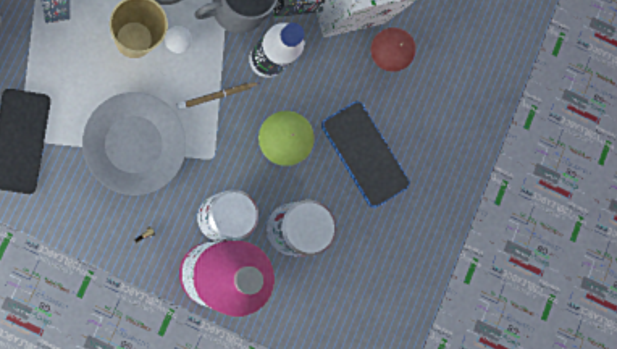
In this picture, how far from the camera is the phone seen at x=365, y=154 in m? Format: JSON
=> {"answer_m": 1.42}
Relative to the camera, is pixel x=120, y=33 farther off than the bottle seen at x=228, y=277? Format: JSON
=> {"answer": true}
What's the depth of pixel x=391, y=167 in this frame in m? Format: JSON
=> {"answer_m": 1.43}
